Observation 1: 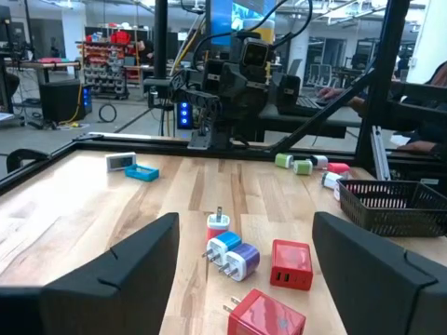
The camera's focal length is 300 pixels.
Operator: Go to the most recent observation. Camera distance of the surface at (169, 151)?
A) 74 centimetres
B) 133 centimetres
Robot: A)
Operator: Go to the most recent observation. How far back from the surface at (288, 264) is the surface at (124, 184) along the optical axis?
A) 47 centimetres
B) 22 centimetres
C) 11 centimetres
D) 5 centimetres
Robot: B)
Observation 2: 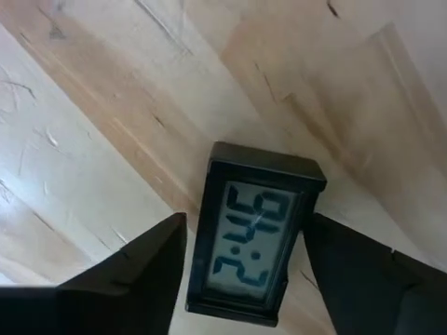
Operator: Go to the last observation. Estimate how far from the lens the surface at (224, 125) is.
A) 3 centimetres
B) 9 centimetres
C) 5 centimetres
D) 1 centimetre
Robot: B)
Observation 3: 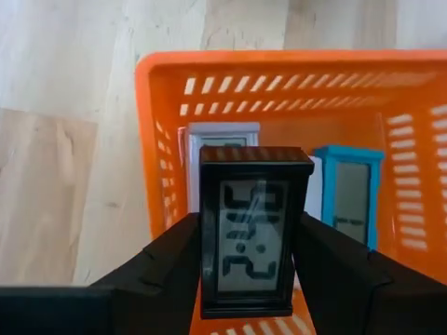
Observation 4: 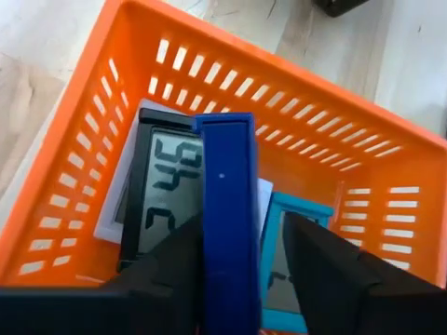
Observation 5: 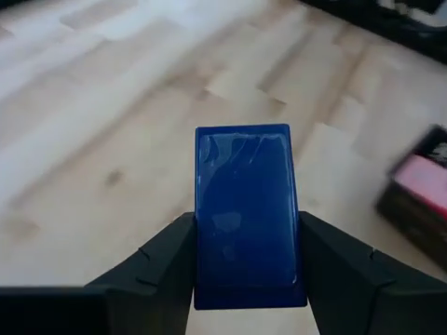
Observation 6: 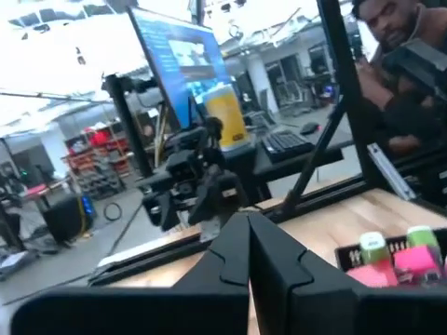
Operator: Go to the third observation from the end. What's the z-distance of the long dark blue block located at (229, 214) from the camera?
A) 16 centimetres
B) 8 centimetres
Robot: B)
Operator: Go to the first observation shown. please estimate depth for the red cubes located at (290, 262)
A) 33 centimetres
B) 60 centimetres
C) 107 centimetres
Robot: A)
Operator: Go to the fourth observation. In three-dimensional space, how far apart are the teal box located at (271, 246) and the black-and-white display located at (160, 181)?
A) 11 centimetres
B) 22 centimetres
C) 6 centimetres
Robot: C)
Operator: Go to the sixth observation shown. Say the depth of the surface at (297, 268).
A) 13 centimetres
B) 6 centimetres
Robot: B)
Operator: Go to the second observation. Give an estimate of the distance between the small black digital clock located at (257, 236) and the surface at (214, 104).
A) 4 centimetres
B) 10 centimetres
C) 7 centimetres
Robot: A)
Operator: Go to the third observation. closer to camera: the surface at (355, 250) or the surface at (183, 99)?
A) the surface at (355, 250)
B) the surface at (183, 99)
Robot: A)
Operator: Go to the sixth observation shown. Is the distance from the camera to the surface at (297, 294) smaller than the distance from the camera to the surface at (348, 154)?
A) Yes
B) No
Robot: A)
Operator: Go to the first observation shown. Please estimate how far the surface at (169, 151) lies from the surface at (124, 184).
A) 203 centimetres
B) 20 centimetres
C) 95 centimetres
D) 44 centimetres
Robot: B)
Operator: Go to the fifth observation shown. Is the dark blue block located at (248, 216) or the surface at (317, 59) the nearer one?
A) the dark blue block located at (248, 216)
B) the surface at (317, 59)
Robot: A)
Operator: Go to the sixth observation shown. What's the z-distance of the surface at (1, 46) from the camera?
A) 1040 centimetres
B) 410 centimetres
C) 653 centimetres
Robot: B)
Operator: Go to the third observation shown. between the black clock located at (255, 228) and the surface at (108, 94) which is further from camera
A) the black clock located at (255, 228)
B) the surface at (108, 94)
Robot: B)
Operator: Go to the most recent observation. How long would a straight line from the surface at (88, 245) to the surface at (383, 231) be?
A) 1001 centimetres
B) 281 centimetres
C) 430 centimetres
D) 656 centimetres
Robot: C)
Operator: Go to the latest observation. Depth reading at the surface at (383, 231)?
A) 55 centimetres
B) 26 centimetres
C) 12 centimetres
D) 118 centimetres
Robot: A)
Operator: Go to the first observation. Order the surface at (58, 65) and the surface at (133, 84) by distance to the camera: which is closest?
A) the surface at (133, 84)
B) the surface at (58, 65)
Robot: B)
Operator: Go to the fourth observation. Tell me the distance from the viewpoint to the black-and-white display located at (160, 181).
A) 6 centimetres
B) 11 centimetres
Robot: B)
